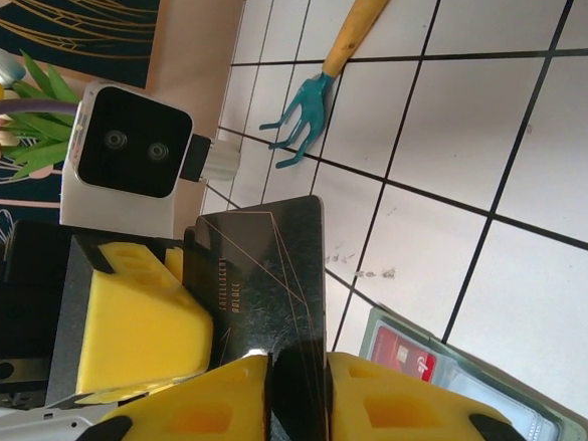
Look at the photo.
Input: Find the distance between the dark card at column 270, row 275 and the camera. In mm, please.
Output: 96 mm
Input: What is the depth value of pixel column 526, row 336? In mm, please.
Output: 229 mm
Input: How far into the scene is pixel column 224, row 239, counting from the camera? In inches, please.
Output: 4 in
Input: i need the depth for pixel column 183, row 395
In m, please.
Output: 0.07 m
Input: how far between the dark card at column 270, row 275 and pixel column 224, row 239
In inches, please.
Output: 1 in
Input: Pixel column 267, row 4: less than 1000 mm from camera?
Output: yes
